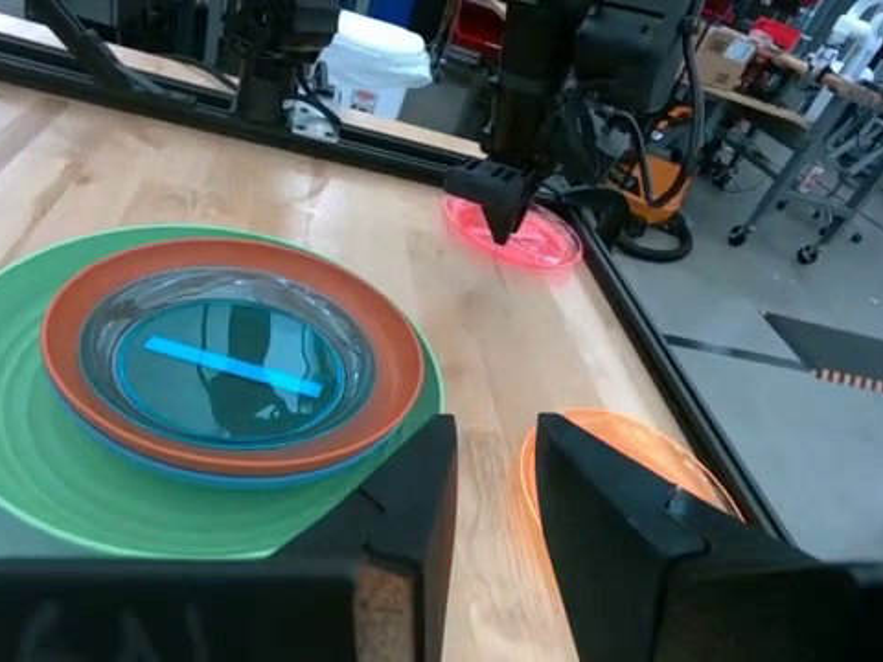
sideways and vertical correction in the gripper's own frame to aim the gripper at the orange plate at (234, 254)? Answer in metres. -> Left: 0.141 metres / down: 0.030 metres.
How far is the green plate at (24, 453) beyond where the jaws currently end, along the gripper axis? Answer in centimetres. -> Approx. 13.3 centimetres.
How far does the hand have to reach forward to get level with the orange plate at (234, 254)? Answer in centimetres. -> Approx. 28.0 centimetres.
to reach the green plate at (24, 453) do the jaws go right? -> No.
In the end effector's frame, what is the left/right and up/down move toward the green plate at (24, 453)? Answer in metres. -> Left: 0.196 metres / down: 0.087 metres.
